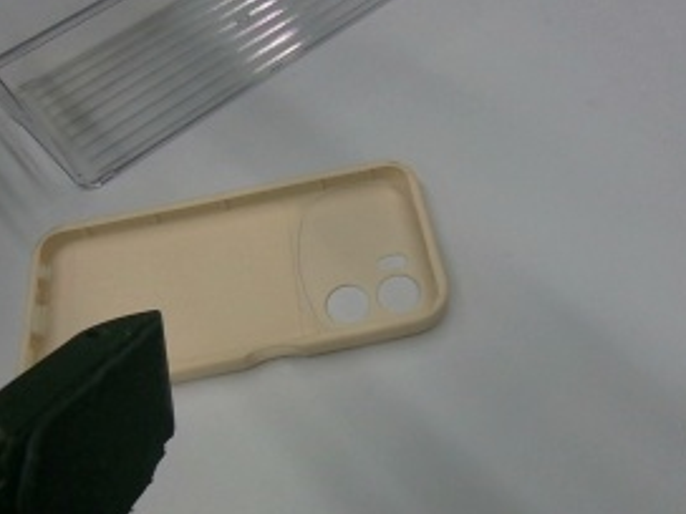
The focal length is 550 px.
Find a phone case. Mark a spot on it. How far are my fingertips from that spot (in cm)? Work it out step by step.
Where the fingertips would meet: at (428, 325), depth ≈ 11.2 cm
Phone case: at (286, 268), depth ≈ 23.2 cm
Ahead = object depth - fingertip depth = 23.2 - 11.2 = 12.0 cm
Right of the fingertips ≈ -5.0 cm
Down from the fingertips ≈ -1.7 cm
Total distance = sqrt(ahead^2 + right^2 + down^2) = sqrt(12.0^2 + (-5.0)^2 + (-1.7)^2) = 13.1 cm
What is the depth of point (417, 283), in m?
0.224
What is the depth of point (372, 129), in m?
0.264
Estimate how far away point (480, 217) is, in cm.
23.6
